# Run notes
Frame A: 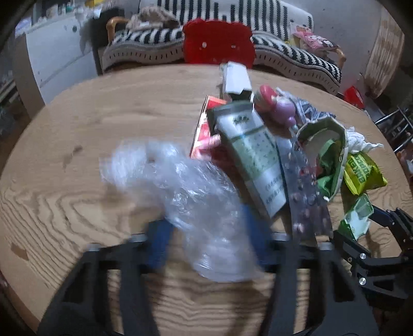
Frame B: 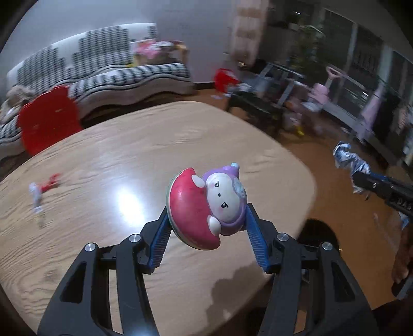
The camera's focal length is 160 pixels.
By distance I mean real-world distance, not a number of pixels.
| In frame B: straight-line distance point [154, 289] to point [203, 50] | 222.1 centimetres. |
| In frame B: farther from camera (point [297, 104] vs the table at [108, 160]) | Point [297, 104]. |
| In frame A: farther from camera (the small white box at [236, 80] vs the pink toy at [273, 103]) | The small white box. |
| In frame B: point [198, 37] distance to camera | 146.7 centimetres. |
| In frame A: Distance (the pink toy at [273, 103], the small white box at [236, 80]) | 7.0 centimetres. |
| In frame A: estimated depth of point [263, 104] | 18.7 centimetres. |
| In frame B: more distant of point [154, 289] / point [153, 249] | Point [154, 289]. |
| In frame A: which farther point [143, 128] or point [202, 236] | Point [143, 128]. |
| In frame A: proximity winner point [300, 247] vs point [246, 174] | Point [300, 247]. |
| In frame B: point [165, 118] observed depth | 42.3 centimetres. |
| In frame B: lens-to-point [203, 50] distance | 163.4 centimetres. |
